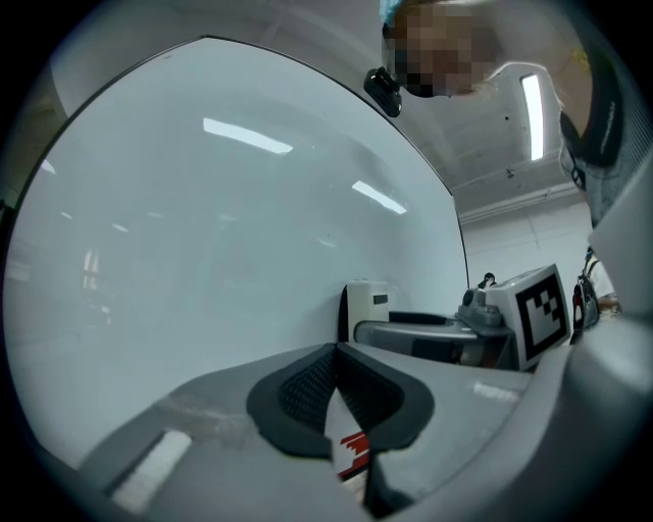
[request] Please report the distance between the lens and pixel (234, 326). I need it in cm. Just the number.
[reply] 12.2
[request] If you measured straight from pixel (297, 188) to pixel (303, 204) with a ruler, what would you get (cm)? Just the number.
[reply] 2.3
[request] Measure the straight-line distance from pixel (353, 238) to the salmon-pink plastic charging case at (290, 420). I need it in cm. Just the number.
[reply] not in frame
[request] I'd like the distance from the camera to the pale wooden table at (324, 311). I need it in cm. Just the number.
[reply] not found
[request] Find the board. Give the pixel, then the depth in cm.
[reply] (204, 235), 11.6 cm
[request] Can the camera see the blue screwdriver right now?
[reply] no
